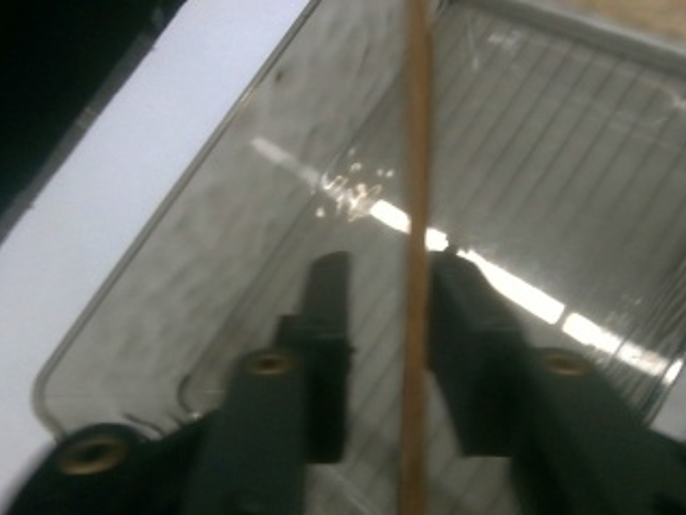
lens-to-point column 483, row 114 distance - 22 centimeters
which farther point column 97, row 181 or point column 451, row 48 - Point column 97, row 181
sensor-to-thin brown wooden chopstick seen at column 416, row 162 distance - 22 centimeters
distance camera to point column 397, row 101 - 23 centimeters
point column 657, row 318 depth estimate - 17 centimeters
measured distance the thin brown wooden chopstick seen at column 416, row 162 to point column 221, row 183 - 9 centimeters
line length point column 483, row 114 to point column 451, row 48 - 4 centimeters
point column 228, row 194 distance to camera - 19 centimeters
